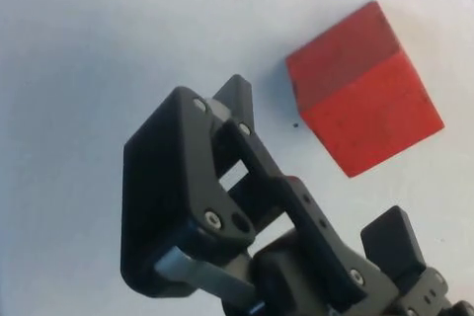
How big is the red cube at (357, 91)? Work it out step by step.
True span ~ 6.8 cm
Endpoints: (325, 33), (392, 155)
Span in pixels = sqrt((392 - 325)**2 + (155 - 33)**2) = 139 px
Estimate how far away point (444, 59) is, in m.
0.305
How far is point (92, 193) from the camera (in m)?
0.360
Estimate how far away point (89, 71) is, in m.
0.308
